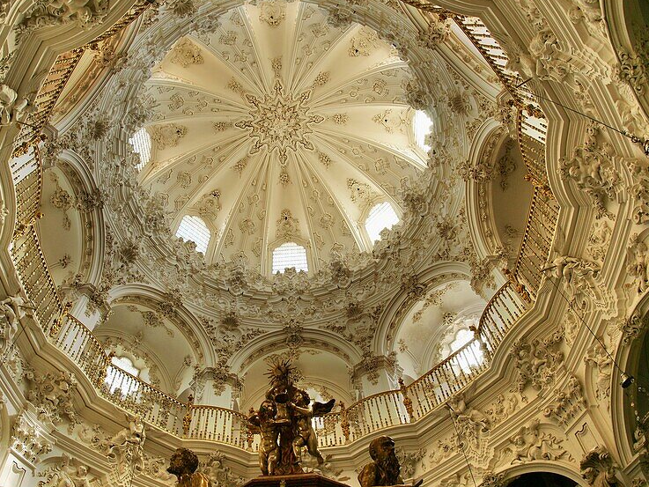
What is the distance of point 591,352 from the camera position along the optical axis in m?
13.6

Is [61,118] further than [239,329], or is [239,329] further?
[239,329]

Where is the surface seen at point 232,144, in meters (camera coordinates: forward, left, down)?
(27.30, 3.61, -3.87)

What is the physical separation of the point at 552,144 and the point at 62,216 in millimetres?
13292

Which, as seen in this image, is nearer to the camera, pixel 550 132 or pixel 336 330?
pixel 550 132

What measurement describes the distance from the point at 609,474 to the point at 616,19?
301 inches

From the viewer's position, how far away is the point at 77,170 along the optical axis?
19.9 meters

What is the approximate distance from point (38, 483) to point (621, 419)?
11458 mm

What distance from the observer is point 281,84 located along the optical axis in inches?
1053

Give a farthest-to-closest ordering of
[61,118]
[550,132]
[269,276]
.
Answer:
[269,276] > [61,118] > [550,132]

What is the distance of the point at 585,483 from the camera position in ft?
42.6

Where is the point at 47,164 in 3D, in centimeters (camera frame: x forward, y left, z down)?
(1762, 710, -203)

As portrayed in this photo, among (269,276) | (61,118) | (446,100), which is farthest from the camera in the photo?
(269,276)

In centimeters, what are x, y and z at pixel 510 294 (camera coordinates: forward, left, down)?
(1778, -472, 131)

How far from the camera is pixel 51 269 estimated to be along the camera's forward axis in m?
18.9

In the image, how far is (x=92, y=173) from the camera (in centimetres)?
2044

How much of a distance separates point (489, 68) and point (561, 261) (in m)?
5.36

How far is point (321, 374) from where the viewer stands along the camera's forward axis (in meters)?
22.9

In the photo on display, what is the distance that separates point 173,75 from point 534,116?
47.1 feet

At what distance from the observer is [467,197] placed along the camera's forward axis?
67.8 feet

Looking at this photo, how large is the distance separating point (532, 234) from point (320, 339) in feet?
28.0

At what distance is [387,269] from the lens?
75.7ft
